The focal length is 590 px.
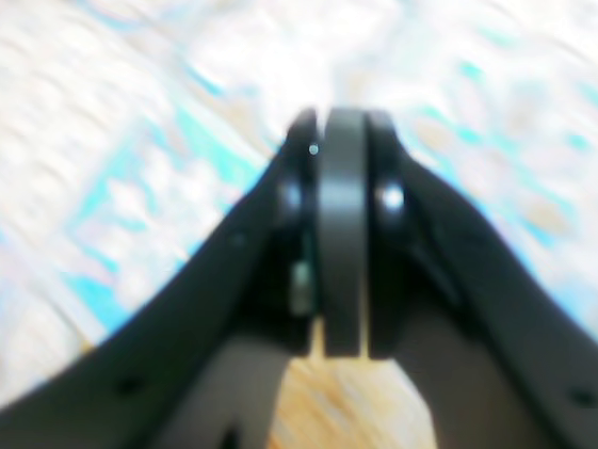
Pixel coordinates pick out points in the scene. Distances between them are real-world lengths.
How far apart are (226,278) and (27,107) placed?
0.219m

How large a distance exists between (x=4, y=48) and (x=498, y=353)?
0.893 ft

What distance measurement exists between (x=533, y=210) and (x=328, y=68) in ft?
0.289

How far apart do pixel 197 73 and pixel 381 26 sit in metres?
0.075

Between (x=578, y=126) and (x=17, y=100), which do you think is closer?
(x=578, y=126)

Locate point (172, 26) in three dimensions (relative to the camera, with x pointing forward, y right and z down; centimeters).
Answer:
(23.7, -5.1, -8.1)

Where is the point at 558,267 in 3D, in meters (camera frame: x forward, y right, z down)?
(0.174, 0.079, 0.013)

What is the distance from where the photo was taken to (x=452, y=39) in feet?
0.636

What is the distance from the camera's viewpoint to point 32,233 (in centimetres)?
25.0

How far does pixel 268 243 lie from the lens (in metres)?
0.084

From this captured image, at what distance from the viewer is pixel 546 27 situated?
183 millimetres

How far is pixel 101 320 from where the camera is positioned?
0.759ft

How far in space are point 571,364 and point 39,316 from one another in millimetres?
225

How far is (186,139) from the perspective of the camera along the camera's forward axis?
0.229 m

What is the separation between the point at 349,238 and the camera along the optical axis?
90mm

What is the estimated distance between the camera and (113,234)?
236 mm

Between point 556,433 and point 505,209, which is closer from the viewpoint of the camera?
point 556,433

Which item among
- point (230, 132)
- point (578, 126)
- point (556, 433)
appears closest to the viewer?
point (556, 433)

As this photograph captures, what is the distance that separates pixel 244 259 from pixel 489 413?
0.119 ft

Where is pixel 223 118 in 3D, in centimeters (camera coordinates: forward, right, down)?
(22.4, -2.8, -4.1)

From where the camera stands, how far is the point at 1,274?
253 millimetres

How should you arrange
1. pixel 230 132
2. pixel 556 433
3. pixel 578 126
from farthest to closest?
pixel 230 132, pixel 578 126, pixel 556 433

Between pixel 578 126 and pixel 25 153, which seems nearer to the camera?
pixel 578 126
